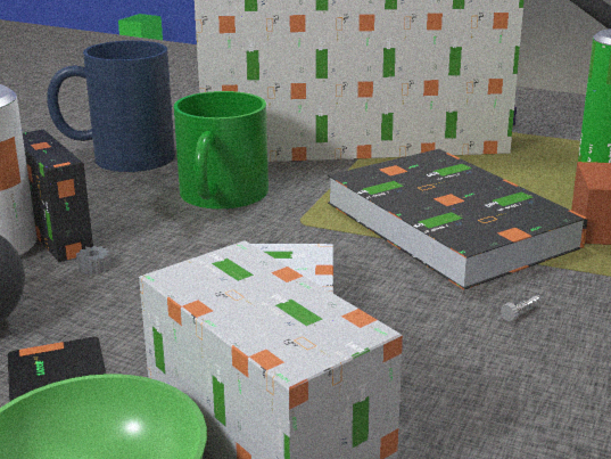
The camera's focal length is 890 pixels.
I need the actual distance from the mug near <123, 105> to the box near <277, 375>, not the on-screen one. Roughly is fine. 466mm
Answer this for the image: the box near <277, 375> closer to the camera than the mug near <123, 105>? Yes
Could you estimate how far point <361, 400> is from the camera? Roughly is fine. 422mm
